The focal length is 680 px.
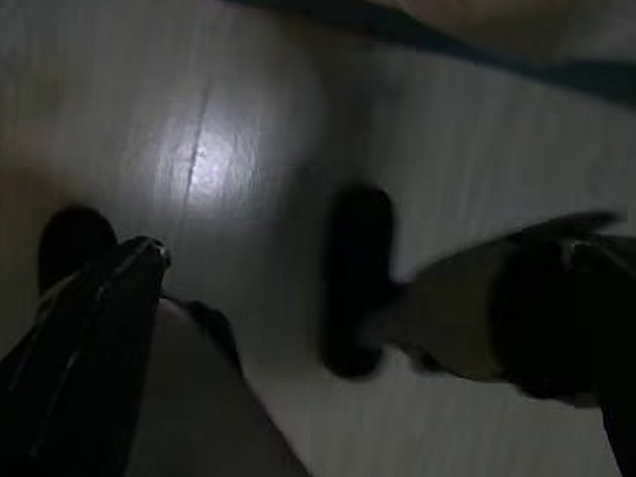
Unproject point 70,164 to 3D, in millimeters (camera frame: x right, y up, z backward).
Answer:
(-212, 64, -570)

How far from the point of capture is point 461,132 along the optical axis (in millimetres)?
674

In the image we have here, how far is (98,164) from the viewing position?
22.71 inches

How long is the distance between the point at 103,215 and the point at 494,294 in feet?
1.267

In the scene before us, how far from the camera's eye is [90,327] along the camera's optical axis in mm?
80

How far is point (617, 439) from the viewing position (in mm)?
95

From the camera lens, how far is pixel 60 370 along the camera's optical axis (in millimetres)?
74

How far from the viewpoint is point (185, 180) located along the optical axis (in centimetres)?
60.1

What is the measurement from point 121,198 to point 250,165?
0.118 meters

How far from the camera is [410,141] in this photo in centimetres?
66.0

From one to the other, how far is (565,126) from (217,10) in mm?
382

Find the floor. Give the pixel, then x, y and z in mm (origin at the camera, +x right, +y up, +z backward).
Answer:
(280, 127), at (-35, 103, -619)

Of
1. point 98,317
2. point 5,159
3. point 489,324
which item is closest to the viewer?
point 98,317

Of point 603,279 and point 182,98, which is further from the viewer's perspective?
point 182,98

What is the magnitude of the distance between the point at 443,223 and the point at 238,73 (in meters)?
0.256

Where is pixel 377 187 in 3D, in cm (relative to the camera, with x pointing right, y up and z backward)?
(5.8, 5.1, -66.0)

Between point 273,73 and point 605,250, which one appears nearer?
point 605,250

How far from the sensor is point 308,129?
62.8 cm
